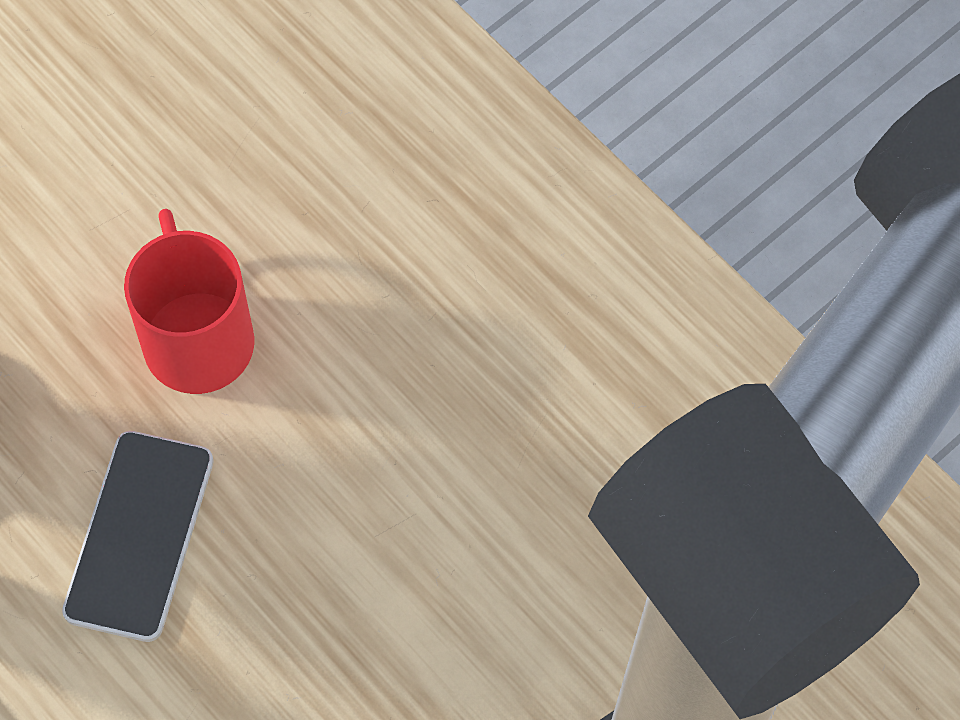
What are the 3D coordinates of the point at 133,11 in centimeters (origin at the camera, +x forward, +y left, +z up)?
(190.0, 25.9, 26.0)

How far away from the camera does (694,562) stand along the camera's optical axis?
3.620 feet

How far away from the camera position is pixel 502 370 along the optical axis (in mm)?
1779

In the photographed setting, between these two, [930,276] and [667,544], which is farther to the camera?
[930,276]

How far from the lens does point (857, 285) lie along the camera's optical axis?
1223 mm

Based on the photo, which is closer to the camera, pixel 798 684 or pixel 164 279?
pixel 798 684

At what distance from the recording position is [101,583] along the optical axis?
1709 millimetres

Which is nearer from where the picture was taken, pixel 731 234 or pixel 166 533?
pixel 166 533

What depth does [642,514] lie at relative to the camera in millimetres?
1118

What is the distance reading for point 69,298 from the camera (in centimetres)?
180.4

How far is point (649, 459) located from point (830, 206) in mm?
1604

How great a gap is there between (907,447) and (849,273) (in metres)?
1.496

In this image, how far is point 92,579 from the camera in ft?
5.611

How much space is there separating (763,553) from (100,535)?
73.7 centimetres

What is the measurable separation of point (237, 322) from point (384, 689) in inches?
10.43

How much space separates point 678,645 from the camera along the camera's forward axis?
118.0 cm

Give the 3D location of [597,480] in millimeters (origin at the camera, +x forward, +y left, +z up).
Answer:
(1745, -81, -83)
